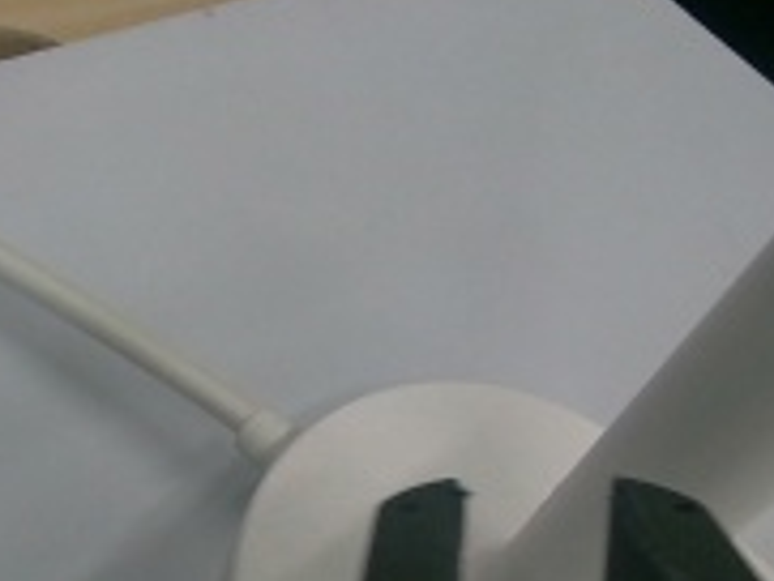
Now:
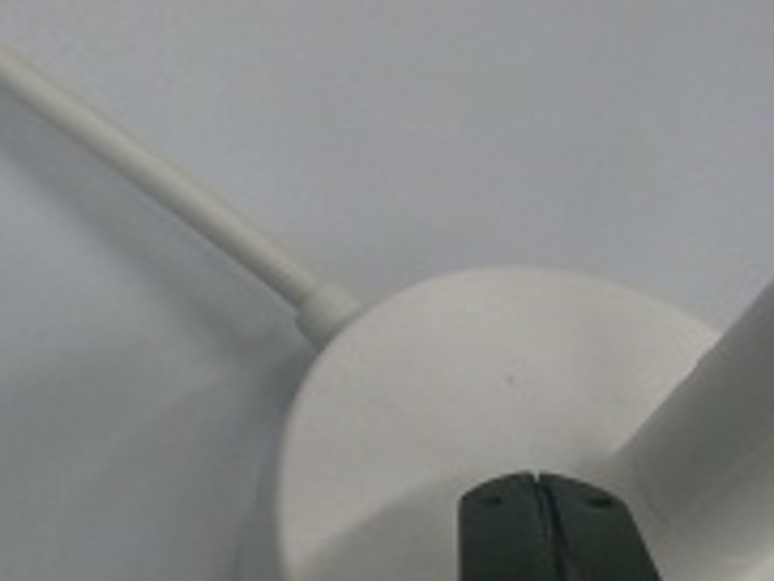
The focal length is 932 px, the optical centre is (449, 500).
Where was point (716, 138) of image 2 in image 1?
[603, 211]
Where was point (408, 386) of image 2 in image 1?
[335, 499]
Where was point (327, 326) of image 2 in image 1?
[264, 448]
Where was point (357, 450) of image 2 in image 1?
[295, 560]
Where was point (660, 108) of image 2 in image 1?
[552, 188]
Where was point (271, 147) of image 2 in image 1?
[204, 267]
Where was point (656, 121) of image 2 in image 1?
[548, 201]
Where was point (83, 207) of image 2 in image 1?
[42, 343]
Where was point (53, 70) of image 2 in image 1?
[4, 216]
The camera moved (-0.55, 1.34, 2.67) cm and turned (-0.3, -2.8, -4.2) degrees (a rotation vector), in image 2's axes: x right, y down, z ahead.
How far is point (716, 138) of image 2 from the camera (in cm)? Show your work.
In image 1: (603, 211)
Lens distortion: small
With the camera's turn undone = (603, 211) rotated by (0.3, 2.8, 4.2) degrees = (672, 217)
Shift in y = 217 - 138 = 79 px
Pixels from centre = 217 - 500 = -283 px
Depth = (focal length × move down - pixels from centre × move ahead) / shift = (932 × 1.34 - (-283) × 2.67) / 79 = (1248.88 - (-755.61)) / 79 = 2004.49 / 79 = 25.4 cm
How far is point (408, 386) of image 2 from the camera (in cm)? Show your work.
In image 1: (335, 499)
Lens distortion: small
With the camera's turn undone = (335, 499) rotated by (0.3, 2.8, 4.2) degrees = (382, 487)
Shift in y = 487 - 386 = 101 px
Pixels from centre = 487 - 500 = -13 px
Depth = (focal length × move down - pixels from centre × move ahead) / shift = (932 × 1.34 - (-13) × 2.67) / 101 = (1248.88 - (-34.71)) / 101 = 1283.59 / 101 = 12.7 cm
